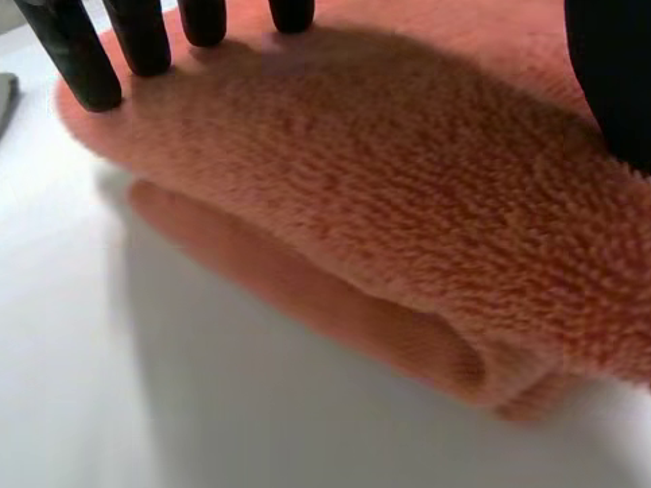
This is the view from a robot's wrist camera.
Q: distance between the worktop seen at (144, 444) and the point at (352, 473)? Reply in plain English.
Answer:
Between the worktop seen at (144, 444) and the point at (352, 473), the distance is 4.9 cm.
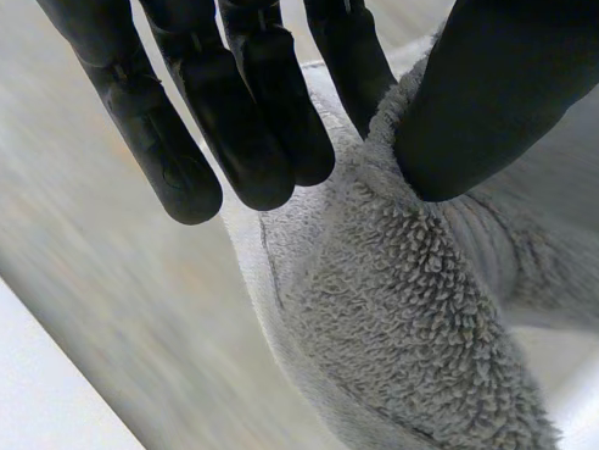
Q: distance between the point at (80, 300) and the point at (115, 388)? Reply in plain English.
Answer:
Between the point at (80, 300) and the point at (115, 388), the distance is 11.7 cm.
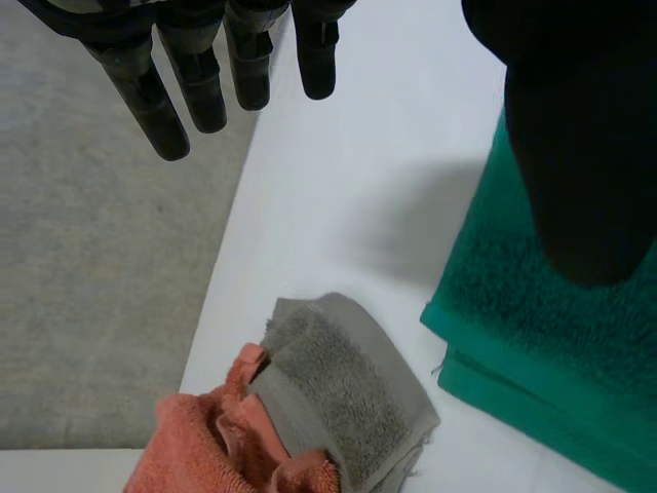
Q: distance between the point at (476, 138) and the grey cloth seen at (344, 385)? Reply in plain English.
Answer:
Between the point at (476, 138) and the grey cloth seen at (344, 385), the distance is 16.5 cm.
